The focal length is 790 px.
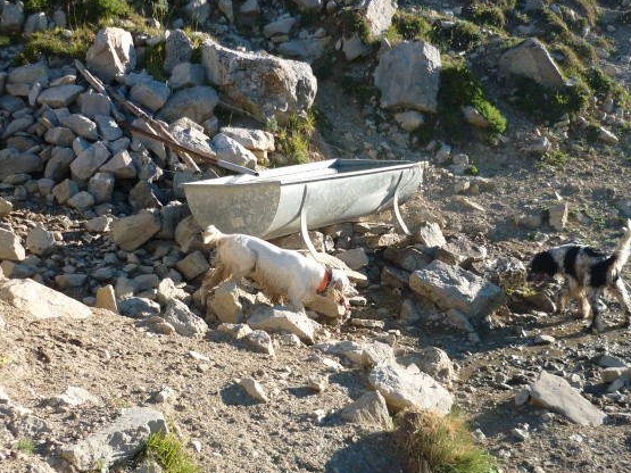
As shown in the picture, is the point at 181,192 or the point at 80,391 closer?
the point at 80,391

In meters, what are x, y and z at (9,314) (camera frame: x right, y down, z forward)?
(-2.20, 0.56, 5.79)

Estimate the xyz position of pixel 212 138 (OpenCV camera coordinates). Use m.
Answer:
(-1.42, -1.35, 10.95)

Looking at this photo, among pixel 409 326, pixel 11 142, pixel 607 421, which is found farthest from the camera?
pixel 11 142

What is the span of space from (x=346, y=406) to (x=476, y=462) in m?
1.01

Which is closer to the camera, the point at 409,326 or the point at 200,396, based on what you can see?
the point at 200,396

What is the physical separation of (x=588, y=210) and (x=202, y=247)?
619 cm

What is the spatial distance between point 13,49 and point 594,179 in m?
9.22

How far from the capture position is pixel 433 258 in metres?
9.33

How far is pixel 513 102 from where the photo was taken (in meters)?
13.9

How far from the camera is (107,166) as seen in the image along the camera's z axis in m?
9.84

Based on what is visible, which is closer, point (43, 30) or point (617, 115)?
point (43, 30)

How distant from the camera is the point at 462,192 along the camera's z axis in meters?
12.0

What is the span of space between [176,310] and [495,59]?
972cm

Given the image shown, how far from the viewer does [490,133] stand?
1322 centimetres

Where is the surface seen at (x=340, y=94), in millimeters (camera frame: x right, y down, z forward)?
(422, -2375, 13334)

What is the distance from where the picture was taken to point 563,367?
25.5ft

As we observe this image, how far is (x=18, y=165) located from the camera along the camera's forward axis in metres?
10.0

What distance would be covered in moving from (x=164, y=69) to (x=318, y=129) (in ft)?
8.16

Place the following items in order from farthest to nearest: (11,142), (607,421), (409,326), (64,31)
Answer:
(64,31), (11,142), (409,326), (607,421)

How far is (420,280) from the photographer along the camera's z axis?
867 centimetres

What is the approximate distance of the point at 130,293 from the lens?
25.7 ft

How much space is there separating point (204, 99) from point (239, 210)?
3051 millimetres
